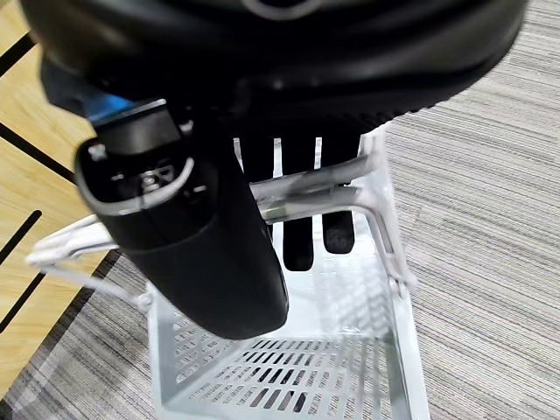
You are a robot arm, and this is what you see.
<question>Find out if pixel column 38, row 301 is farther than 30 cm from the camera</question>
<answer>Yes</answer>
<question>Which is farther out, pixel column 395, row 317 or pixel column 409, row 261?</question>
<answer>Pixel column 409, row 261</answer>
<question>Tell me the distance from the viewpoint to pixel column 408, row 363.</question>
<answer>19.0 cm</answer>
